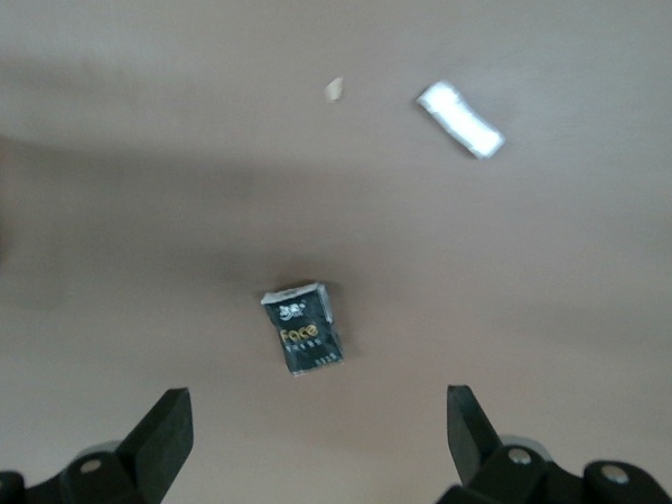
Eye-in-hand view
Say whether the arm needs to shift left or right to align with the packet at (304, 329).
left
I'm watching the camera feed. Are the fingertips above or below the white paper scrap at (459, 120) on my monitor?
below
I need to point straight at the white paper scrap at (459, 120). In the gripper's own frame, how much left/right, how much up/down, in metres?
0.099m right; 0.129m up
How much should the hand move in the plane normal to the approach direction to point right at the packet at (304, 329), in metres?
0.024m left; 0.039m down
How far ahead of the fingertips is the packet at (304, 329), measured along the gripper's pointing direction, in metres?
about 0.191m
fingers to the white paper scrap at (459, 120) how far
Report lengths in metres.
about 0.248m
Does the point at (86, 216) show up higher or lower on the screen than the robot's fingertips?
higher
